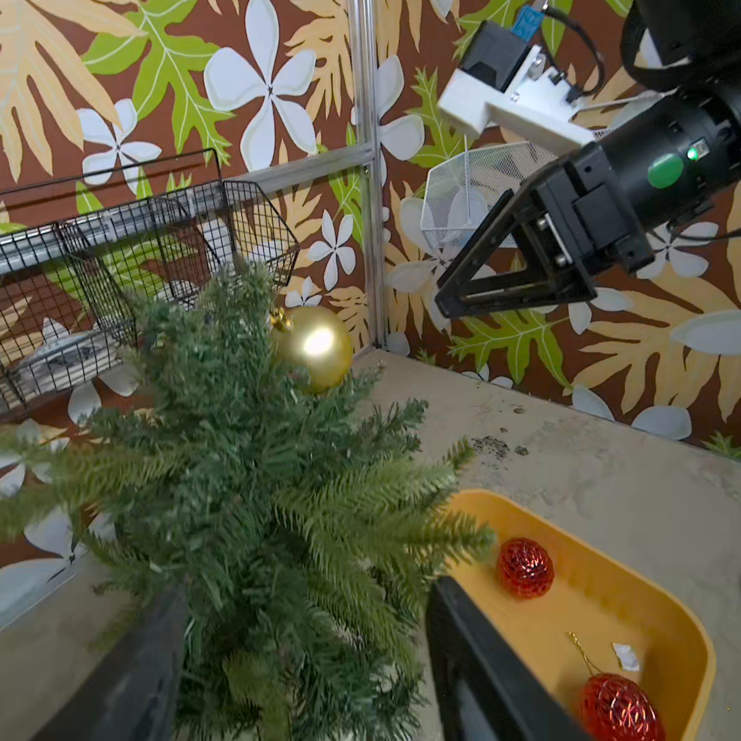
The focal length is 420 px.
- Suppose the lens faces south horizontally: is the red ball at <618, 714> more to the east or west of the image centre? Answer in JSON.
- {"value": "west"}
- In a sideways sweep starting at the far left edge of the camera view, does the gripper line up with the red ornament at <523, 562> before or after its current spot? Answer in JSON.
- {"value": "after"}
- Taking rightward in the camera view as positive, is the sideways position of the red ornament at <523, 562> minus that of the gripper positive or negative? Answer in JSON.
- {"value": "positive"}
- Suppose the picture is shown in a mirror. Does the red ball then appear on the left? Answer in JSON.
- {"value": "yes"}
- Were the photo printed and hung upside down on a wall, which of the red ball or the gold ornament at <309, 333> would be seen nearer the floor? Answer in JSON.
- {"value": "the gold ornament"}
